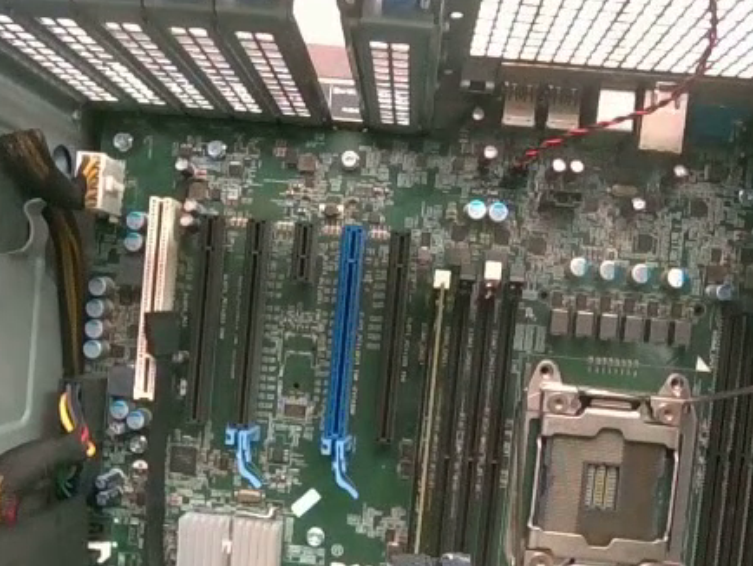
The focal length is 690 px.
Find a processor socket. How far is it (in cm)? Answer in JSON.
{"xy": [601, 471], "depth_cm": 29.3}
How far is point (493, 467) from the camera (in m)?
0.29
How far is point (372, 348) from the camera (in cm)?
29.8
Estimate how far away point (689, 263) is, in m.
0.29
